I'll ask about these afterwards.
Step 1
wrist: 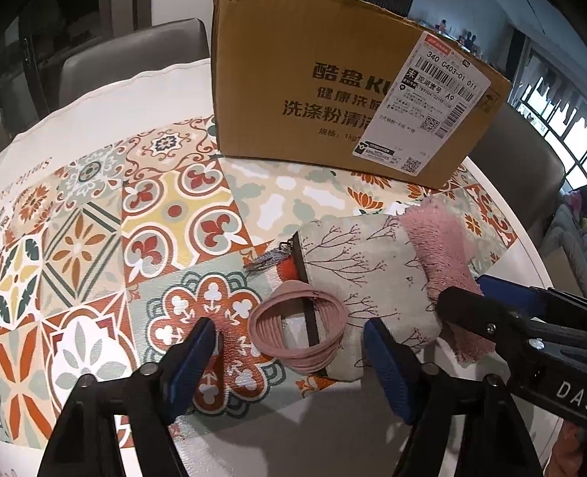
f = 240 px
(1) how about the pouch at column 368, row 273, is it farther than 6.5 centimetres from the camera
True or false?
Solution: true
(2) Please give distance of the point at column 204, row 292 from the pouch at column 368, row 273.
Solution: approx. 9.8 centimetres
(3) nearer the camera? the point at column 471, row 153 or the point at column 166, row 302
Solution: the point at column 166, row 302
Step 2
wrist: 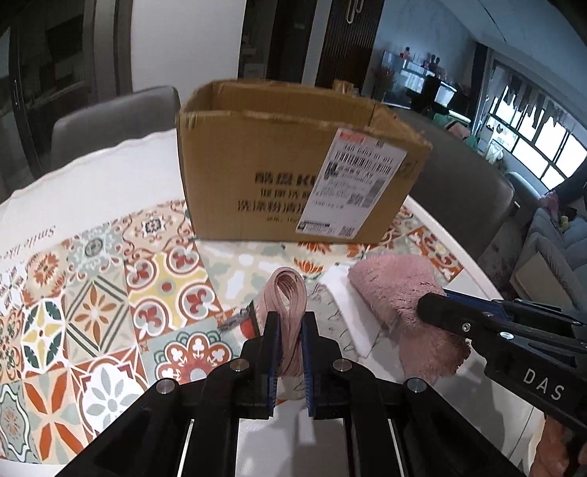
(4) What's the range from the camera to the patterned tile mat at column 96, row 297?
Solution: approx. 18.8 centimetres
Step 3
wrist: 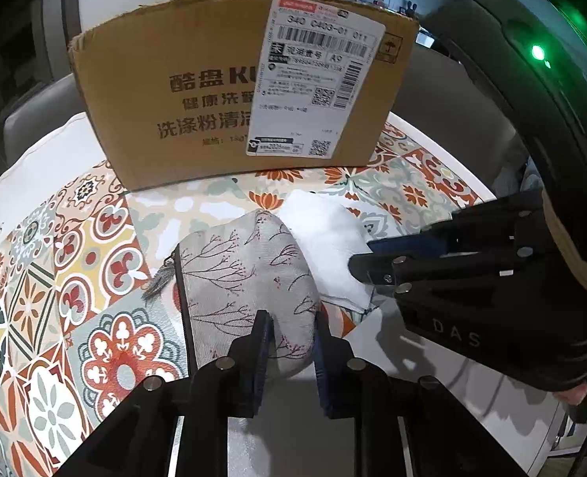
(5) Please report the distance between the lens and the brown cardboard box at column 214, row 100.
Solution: approx. 13.3 centimetres
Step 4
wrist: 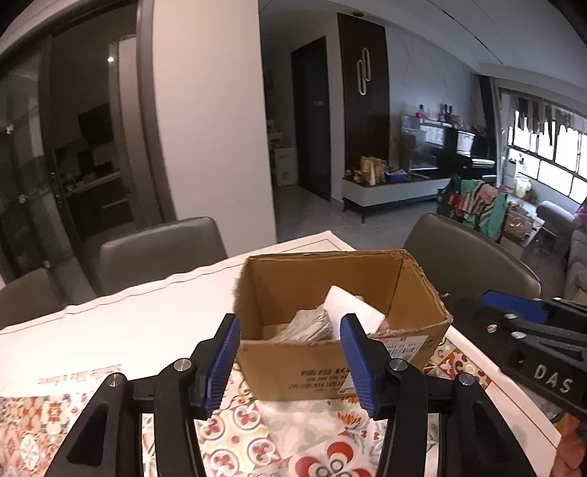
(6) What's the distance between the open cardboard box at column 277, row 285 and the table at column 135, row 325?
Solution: approx. 32.6 centimetres
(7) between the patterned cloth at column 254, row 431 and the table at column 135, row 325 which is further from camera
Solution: the table
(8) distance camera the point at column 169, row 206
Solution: approx. 122.7 centimetres
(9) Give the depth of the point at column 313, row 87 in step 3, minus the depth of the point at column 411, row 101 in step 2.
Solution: -262.5 centimetres
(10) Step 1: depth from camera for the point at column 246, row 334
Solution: approx. 12.4 centimetres
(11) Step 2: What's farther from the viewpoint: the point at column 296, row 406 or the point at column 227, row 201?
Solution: the point at column 227, row 201
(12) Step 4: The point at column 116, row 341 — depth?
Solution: approx. 35.5 centimetres
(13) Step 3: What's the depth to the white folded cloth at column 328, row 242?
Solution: approx. 15.9 centimetres
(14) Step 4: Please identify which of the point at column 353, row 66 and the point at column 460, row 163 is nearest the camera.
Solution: the point at column 353, row 66
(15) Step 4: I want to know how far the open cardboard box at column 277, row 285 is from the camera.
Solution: approx. 34.5 centimetres
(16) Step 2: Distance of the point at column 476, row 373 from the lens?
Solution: approx. 19.0 centimetres
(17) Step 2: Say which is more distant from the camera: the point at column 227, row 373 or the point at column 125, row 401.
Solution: the point at column 125, row 401
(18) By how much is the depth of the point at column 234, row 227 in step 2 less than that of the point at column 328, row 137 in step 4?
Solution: 236.3 centimetres
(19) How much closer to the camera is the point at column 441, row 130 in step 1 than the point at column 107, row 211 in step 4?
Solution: 234.5 centimetres
